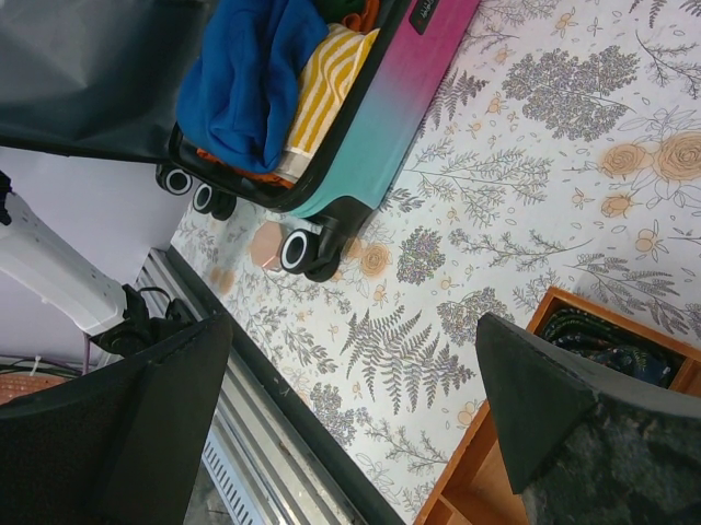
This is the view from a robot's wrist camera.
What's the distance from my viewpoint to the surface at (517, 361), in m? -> around 0.111 m
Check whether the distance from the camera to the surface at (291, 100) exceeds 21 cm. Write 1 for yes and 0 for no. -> 1
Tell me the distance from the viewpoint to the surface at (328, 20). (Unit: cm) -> around 51.7 cm
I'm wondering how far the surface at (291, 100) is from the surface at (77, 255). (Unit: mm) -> around 316 mm
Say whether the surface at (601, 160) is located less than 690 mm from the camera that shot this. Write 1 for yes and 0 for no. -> 1
